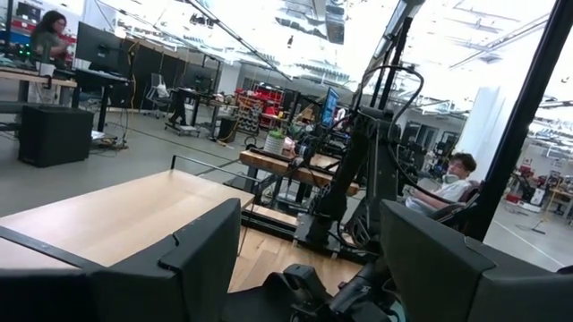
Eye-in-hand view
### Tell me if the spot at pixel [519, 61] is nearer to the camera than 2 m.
No.

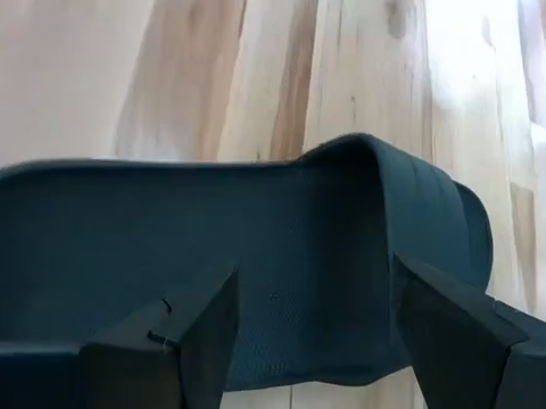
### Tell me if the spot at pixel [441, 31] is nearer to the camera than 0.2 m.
No.

